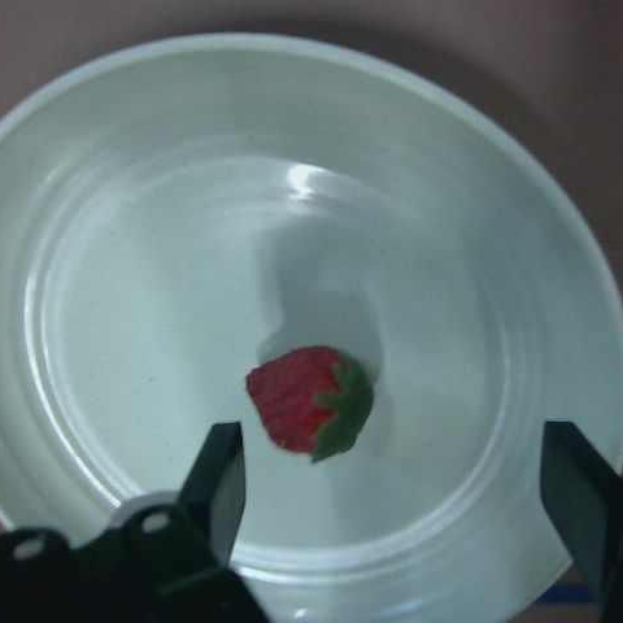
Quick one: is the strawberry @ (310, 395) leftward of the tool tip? yes
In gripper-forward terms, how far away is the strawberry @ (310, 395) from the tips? 1.7 centimeters
